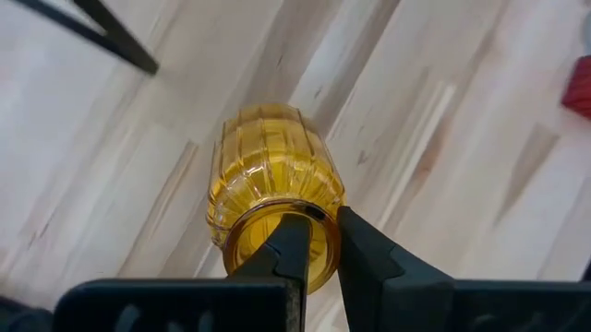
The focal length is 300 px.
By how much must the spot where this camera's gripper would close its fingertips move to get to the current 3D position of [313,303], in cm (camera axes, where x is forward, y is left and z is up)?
(15.8, -0.4, -10.2)

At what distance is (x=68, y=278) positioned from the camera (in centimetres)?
23.3

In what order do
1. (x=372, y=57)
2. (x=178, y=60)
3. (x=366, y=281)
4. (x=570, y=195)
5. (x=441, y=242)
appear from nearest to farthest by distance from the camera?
1. (x=366, y=281)
2. (x=178, y=60)
3. (x=372, y=57)
4. (x=441, y=242)
5. (x=570, y=195)

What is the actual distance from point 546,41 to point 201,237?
376 mm

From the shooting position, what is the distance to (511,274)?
30.1 centimetres

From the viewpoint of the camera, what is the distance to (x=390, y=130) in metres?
0.271

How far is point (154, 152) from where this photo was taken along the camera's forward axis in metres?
0.238

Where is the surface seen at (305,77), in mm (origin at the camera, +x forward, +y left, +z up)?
(255, -7, 78)

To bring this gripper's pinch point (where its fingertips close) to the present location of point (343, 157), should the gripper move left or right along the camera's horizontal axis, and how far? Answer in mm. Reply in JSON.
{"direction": "right", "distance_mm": 30}

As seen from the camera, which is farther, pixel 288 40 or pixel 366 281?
pixel 288 40

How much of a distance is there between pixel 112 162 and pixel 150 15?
0.120m

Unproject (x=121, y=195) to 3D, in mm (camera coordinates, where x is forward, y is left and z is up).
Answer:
(236, 140, -21)

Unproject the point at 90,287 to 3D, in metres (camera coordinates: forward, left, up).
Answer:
(0.035, 0.024, -0.014)

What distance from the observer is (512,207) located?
0.297m

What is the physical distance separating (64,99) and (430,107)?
305 mm

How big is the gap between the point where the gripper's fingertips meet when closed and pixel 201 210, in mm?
165

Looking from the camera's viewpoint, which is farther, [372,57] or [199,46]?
[372,57]

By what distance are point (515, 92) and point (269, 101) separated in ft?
0.793

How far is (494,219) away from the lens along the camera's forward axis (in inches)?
11.58

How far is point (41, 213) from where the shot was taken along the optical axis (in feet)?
0.745

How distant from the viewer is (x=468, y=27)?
0.912ft

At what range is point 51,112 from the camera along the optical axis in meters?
0.224

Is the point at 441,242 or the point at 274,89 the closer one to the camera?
the point at 274,89

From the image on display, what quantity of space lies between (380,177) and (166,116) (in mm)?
190

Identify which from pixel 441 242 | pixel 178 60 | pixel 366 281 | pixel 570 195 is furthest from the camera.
pixel 570 195

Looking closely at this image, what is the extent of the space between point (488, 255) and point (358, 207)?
0.484ft

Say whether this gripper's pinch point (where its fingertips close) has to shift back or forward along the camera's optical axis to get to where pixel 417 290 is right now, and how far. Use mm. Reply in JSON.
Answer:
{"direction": "back", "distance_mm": 59}
